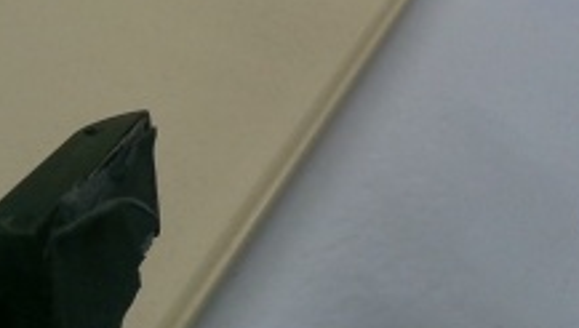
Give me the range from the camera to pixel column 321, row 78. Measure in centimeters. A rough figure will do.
about 19 cm
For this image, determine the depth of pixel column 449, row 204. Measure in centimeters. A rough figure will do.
about 17 cm
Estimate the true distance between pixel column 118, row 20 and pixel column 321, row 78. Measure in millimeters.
about 73 mm
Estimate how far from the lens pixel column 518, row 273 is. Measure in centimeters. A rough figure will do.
about 16 cm
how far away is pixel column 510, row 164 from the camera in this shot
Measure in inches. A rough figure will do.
about 7 in
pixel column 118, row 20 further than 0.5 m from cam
no
